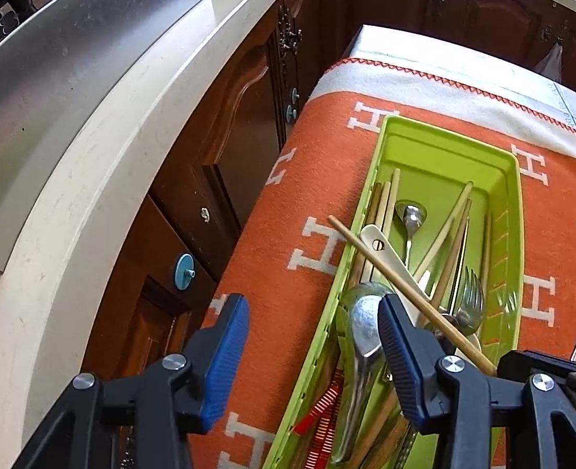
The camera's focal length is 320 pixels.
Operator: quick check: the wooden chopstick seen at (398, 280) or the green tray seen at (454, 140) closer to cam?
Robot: The wooden chopstick
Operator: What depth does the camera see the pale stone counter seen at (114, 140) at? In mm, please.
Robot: ~165 millimetres
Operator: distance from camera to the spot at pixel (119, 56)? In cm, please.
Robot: ~19.0 centimetres
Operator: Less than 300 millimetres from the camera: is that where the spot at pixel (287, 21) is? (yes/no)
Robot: No
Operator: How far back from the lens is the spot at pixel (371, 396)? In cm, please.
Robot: ~17.5 centimetres
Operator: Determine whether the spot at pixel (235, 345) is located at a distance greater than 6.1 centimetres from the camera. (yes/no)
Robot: Yes
